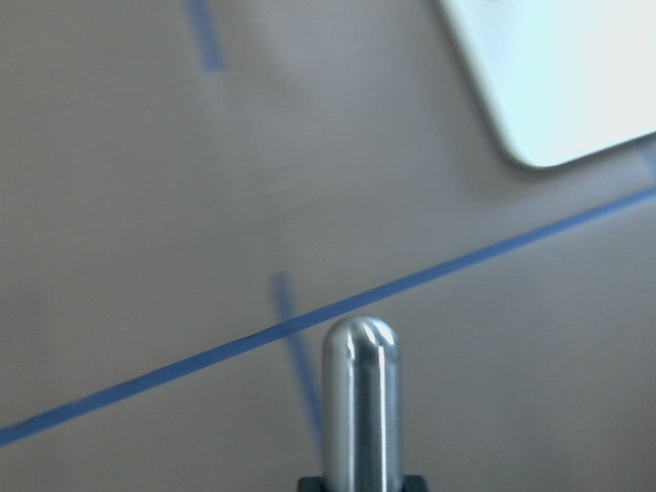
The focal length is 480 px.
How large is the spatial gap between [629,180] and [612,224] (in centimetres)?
5.1

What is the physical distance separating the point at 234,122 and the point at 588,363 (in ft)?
1.076

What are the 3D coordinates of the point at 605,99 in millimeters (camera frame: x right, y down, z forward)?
(257, -139, 442)

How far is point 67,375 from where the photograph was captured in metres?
0.276

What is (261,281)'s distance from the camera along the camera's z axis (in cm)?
32.0

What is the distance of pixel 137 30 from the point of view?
0.341 meters

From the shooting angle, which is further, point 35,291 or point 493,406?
point 493,406

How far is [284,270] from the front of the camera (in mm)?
326

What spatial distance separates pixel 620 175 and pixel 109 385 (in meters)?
0.442

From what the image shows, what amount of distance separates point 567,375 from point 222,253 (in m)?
0.275

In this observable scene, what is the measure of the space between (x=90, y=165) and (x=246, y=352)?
158 mm

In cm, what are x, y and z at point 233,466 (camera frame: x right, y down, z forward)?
(-5.7, 13.1, 28.7)

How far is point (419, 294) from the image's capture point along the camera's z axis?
13.64 inches

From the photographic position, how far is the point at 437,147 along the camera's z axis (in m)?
0.382

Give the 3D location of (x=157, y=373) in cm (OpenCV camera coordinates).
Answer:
(-10.4, 7.6, 28.9)

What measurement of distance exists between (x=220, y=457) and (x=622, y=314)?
1.093 feet

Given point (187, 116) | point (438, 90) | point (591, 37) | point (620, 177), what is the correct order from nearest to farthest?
point (187, 116)
point (438, 90)
point (620, 177)
point (591, 37)

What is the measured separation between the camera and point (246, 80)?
0.354 meters

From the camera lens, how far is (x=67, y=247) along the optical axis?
0.294 m

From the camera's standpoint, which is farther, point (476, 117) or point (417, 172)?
point (476, 117)

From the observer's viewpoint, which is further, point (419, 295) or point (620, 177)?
point (620, 177)

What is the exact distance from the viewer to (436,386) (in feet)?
1.102

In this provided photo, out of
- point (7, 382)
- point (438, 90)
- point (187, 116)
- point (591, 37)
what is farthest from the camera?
point (591, 37)
